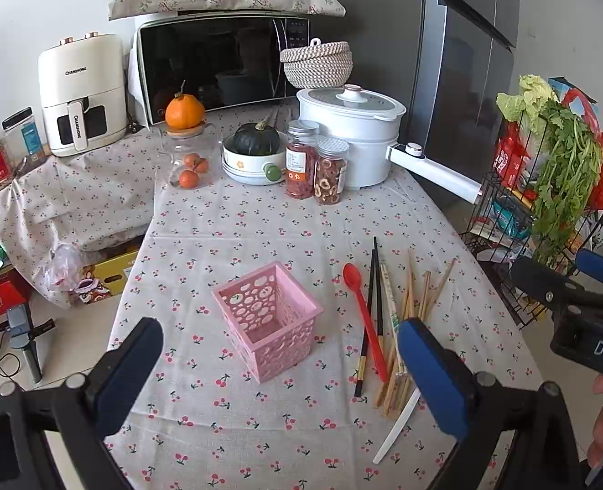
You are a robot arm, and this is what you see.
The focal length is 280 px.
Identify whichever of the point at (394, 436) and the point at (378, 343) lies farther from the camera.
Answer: point at (378, 343)
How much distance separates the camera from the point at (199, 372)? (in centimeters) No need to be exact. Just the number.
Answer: 28
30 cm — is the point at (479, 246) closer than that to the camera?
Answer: No
